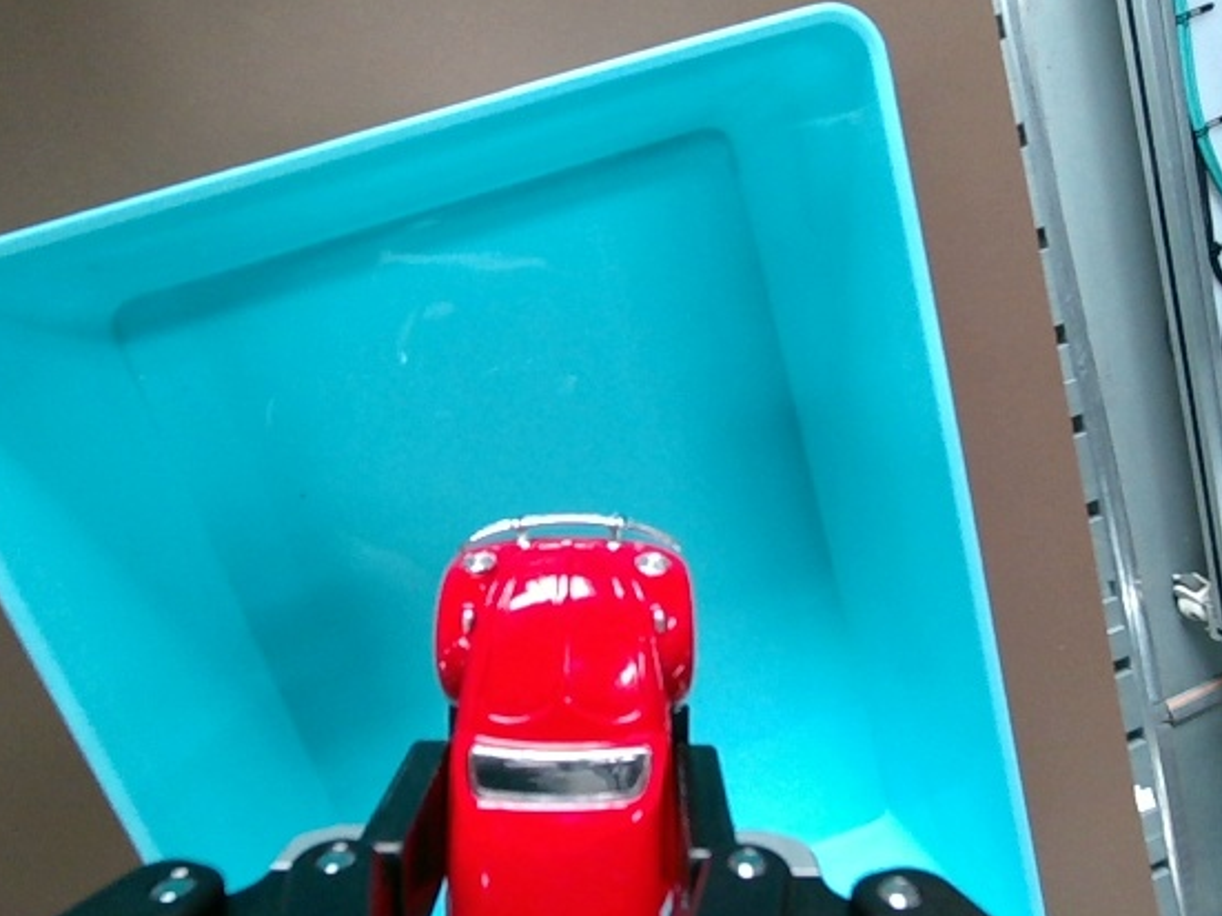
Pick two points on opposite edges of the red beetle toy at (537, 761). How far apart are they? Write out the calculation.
True size ~ 3.3 cm
Edges: (451, 761), (673, 761)
Size in pixels = 673 - 451 = 222 px
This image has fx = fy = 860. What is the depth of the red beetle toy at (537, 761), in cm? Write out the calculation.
Depth = focal length * true size / size in pixels = 860 * 3.3 / 222 = 12.8 cm
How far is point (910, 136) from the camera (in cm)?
31.2
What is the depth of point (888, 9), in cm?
30.0
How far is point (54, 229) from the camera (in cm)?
18.4
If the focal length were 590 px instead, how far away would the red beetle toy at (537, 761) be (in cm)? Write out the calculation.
Depth = focal length * true size / size in pixels = 590 * 3.3 / 222 = 8.8 cm
